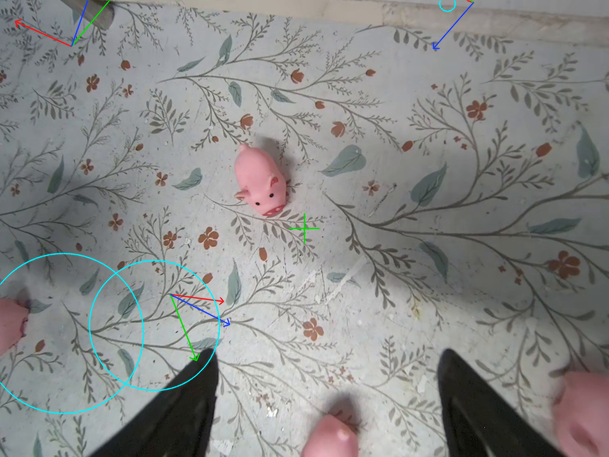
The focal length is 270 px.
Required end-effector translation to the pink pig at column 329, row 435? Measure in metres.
right 0.00 meters, down 0.09 meters, forward 0.02 meters

